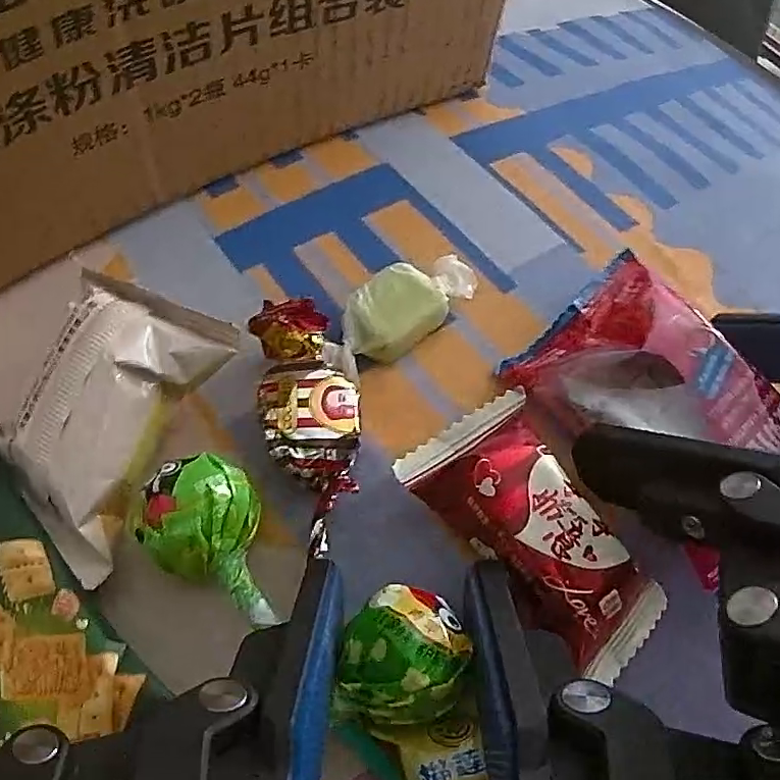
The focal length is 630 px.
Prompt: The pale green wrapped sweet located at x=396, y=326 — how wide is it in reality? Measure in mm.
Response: 21 millimeters.

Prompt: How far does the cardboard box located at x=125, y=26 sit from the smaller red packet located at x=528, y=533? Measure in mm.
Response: 147 millimeters.

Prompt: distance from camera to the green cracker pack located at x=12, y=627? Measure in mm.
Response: 102 millimeters.

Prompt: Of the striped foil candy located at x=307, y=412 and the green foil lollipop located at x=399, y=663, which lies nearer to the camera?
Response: The green foil lollipop.

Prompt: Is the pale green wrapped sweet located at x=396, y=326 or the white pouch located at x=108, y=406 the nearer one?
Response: The white pouch.

